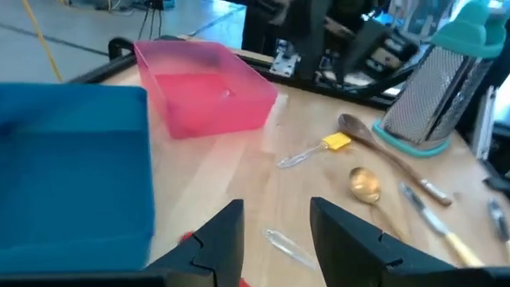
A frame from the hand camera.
If a wiper moved leftward across the whole photo, which would it pass later, the gold spoon @ (364,183) or the metal knife @ (470,260)?
Answer:
The gold spoon.
If this image were displayed normally, would the metal knife @ (470,260) show up on the right or left half?
Answer:
Right.
